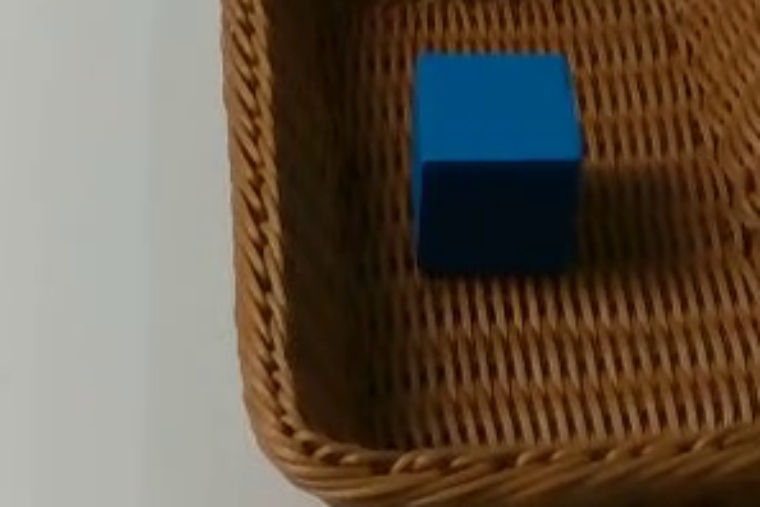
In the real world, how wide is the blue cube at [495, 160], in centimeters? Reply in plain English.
For the blue cube at [495, 160], the width is 5.0 centimeters.

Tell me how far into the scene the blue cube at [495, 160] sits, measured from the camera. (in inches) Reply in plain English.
Seen from the camera, the blue cube at [495, 160] lies at a depth of 18.6 inches.

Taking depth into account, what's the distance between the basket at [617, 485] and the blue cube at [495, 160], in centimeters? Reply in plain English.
A string stretched from the basket at [617, 485] to the blue cube at [495, 160] would measure 12.1 centimeters.

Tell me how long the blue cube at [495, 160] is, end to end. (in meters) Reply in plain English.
The real-world length of the blue cube at [495, 160] comes to approximately 0.072 meters.

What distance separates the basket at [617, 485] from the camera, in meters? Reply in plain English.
Along the camera's viewing axis, the basket at [617, 485] is 0.396 meters out.

